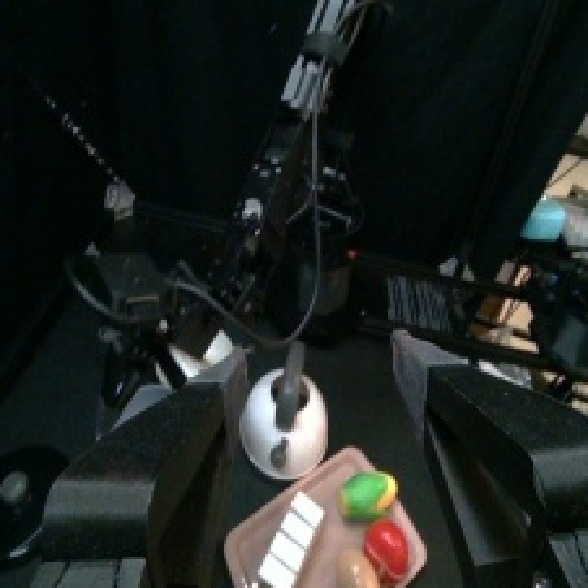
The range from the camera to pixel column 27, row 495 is four hundred sixty-seven millimetres.
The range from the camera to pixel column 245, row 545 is four hundred seventy-eight millimetres.
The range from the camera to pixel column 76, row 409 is five hundred fifty-eight millimetres.
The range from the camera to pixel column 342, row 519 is five hundred eight millimetres.
